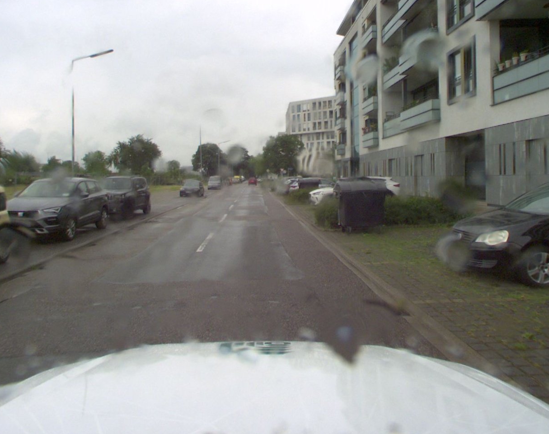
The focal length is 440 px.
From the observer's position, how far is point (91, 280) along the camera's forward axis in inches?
279

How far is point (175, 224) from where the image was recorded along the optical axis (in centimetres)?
1605

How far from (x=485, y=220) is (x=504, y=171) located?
12.5 metres

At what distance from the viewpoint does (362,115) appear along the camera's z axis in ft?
131

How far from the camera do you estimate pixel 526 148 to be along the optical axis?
647 inches

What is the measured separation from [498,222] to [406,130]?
21465mm

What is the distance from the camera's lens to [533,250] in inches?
245

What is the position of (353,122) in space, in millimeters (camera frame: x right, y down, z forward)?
(7946, -9639, 44715)

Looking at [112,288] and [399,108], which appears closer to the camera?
[112,288]

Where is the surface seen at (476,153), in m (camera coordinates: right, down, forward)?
(10.36, -3.29, 23.12)

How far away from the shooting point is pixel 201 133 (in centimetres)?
5375

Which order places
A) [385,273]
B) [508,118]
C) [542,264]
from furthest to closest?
1. [508,118]
2. [385,273]
3. [542,264]

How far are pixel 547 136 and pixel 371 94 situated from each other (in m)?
21.3

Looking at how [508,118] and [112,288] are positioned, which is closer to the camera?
[112,288]

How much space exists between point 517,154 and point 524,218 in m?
12.0

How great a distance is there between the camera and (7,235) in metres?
8.48

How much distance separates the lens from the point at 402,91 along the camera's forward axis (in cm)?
2928

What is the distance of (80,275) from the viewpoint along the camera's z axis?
7.45 meters

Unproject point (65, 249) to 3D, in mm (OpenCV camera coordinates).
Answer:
(-4895, 741, 10075)

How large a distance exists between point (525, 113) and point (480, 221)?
1168 centimetres

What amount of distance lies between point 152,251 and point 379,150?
1086 inches

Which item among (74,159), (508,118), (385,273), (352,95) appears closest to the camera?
(385,273)

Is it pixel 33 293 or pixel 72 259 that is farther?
pixel 72 259
